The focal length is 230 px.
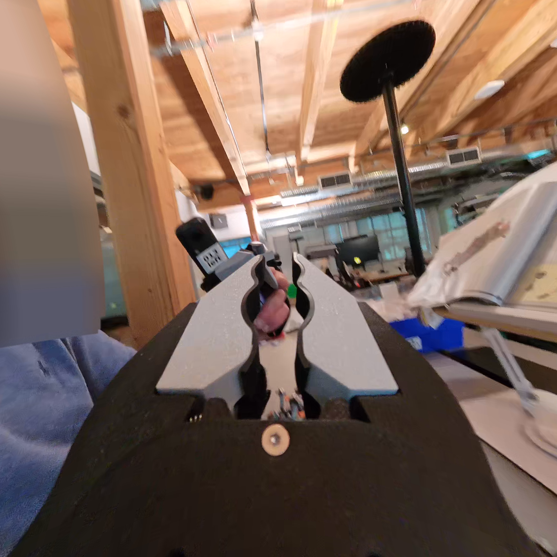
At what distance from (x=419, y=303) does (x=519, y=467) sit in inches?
9.72

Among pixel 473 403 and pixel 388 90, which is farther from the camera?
pixel 388 90

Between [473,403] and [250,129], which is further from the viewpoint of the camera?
[250,129]

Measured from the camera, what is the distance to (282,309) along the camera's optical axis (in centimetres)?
31.0

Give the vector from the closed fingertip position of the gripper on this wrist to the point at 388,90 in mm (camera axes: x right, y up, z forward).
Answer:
(515, 865, 940)

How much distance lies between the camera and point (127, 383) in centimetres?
6.4

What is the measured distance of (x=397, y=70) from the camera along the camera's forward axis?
109.0cm

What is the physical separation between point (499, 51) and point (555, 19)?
633mm

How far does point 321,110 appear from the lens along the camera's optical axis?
365.2 centimetres

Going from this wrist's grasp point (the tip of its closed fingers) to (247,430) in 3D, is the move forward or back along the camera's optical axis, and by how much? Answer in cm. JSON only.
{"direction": "back", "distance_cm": 10.2}

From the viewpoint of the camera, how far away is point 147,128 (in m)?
0.79

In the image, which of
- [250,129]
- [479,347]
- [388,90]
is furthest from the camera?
[250,129]

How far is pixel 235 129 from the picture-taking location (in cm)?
372.6

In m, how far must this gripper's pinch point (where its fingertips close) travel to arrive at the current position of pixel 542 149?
7.83

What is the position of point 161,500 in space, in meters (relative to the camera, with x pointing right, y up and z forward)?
(-0.021, -0.039, 0.041)

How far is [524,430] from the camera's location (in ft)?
1.03

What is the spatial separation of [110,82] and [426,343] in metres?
1.24

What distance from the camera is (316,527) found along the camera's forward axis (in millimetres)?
39

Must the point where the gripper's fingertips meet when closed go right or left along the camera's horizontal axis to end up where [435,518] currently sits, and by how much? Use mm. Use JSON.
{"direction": "right", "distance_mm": 26}

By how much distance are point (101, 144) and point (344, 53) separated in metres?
3.22

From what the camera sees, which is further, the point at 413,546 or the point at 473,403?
the point at 473,403

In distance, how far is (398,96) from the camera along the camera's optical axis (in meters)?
3.16

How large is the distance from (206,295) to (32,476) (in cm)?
30.0

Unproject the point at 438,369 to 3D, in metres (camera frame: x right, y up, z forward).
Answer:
(0.355, -0.201, 0.517)

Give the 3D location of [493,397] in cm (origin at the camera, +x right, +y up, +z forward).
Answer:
(36.0, -19.9, 39.1)

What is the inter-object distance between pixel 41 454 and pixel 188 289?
65.5 cm

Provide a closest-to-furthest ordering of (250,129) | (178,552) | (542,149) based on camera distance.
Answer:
1. (178,552)
2. (250,129)
3. (542,149)
